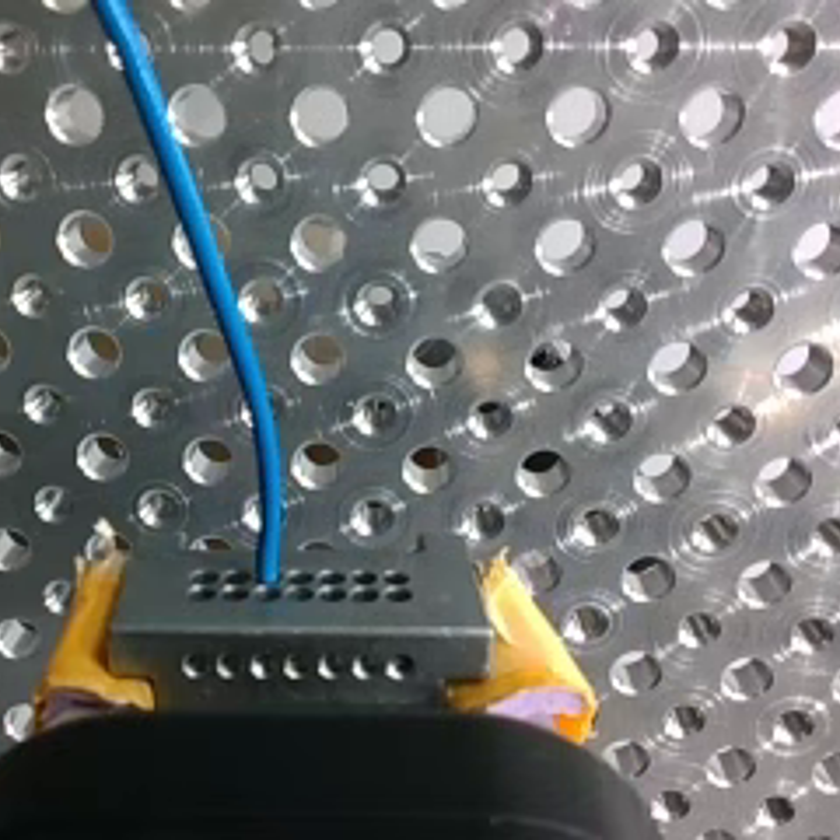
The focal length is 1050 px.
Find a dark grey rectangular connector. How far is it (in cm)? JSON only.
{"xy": [369, 631], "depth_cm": 11.6}
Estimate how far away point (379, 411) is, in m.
0.187
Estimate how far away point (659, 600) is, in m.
0.194
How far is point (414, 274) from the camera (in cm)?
17.6
